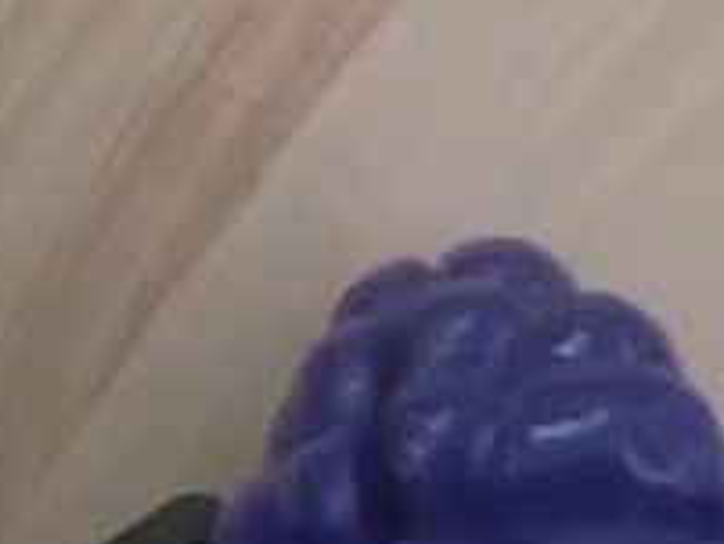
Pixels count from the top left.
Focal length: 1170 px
Give the depth of point [488, 73] relative to the camera. Answer in m. Roughly is fine. Reply in plain English. Answer: Point [488, 73] sits about 0.12 meters away.
what depth is point [484, 113] at
Answer in m. Roughly is fine. Reply in plain English. Answer: Roughly 0.12 meters.
I need the actual distance from point [257, 516] to point [484, 113], not the on-screen one. Answer in m. Roughly is fine. Reply in plain English. Answer: Around 0.05 meters.
What's the camera's distance to point [624, 5] (m)? Roughly is fine. Reply in plain English. Answer: Depth: 0.12 meters.
I want to know how far point [495, 23] is from the camera. Answer in m. Roughly is fine. Reply in plain English. Answer: I'd estimate 0.12 meters.
What's the depth to point [502, 336] (m)? Roughly is fine. Reply in plain English. Answer: Looks like 0.09 meters.
camera distance: point [257, 516] less than point [574, 264]? Answer: yes
